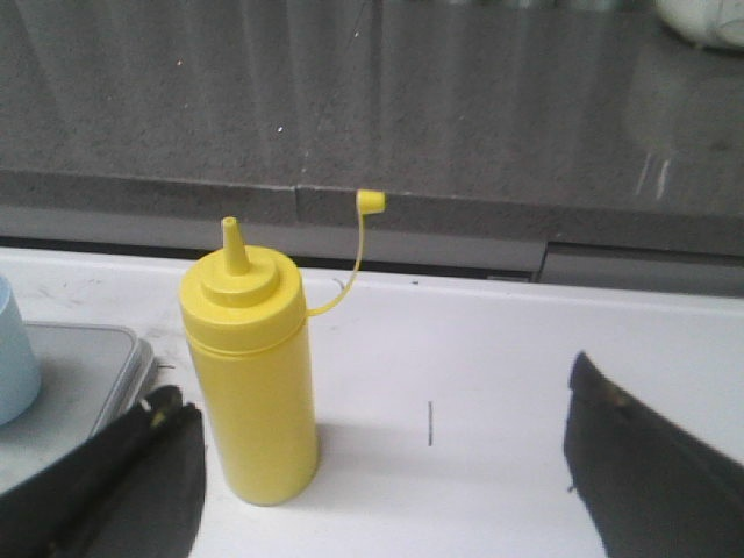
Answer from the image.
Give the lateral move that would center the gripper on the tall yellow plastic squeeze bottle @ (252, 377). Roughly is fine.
61mm left
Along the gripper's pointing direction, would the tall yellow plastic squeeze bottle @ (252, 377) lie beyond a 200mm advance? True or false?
False
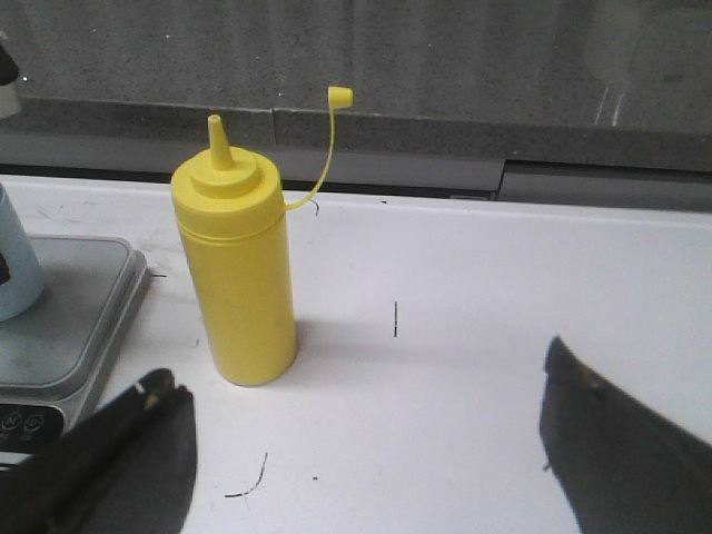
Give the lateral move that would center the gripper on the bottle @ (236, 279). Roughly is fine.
72mm left
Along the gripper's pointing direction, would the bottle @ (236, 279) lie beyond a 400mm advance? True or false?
False
